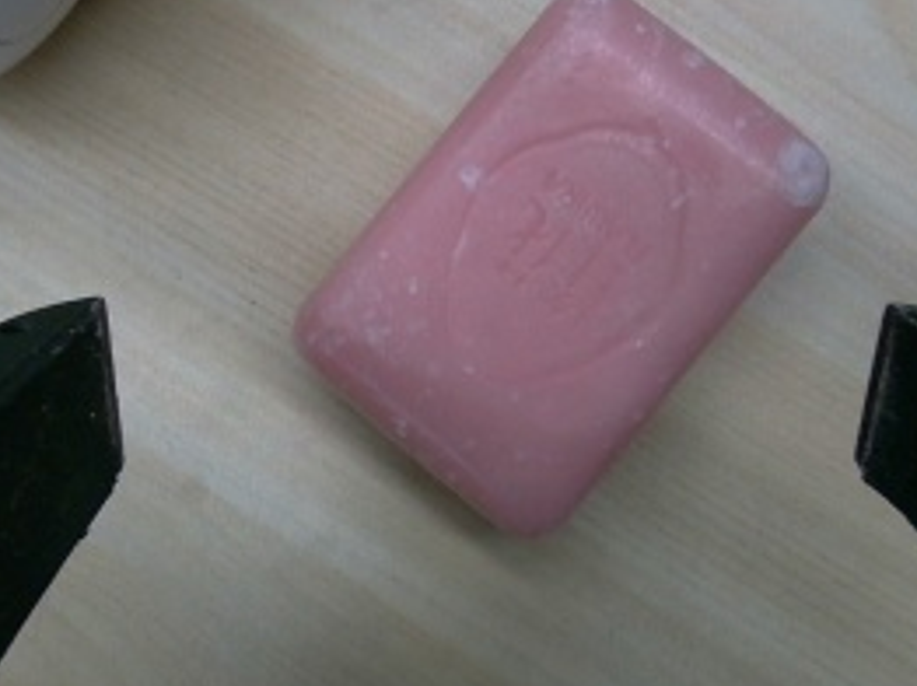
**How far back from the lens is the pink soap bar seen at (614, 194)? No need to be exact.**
~4 in

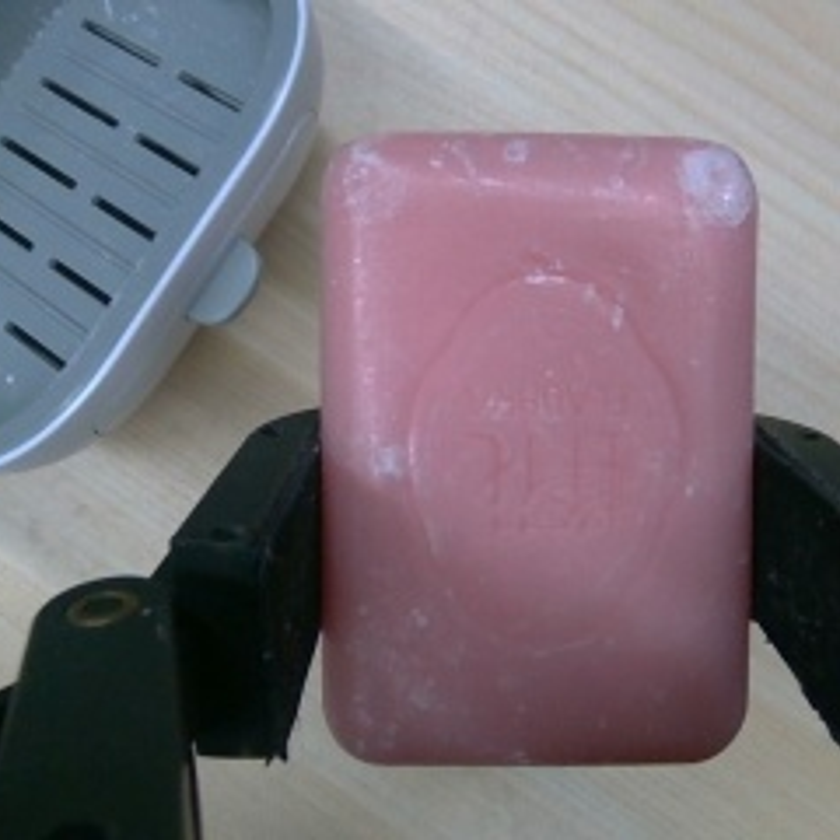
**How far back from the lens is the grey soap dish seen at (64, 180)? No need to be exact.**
~7 in

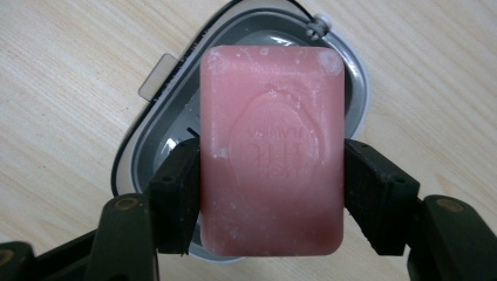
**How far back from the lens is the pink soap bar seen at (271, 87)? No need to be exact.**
~3 in

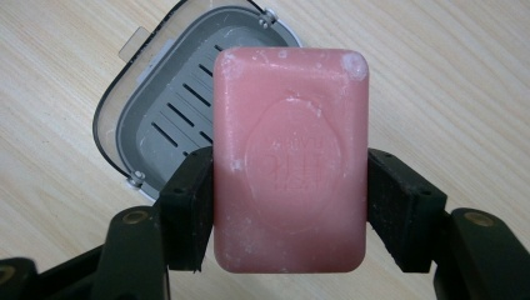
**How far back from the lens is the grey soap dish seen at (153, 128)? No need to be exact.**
~7 in

